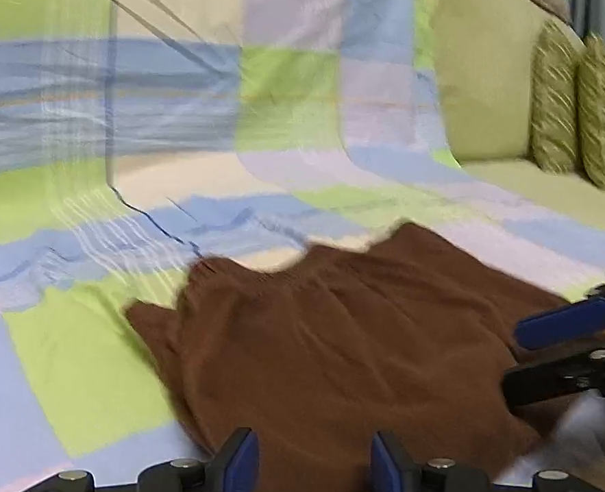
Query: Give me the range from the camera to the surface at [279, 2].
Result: About 61.6 cm
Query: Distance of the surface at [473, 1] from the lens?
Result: About 83.5 cm
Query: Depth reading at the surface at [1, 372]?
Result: About 23.5 cm
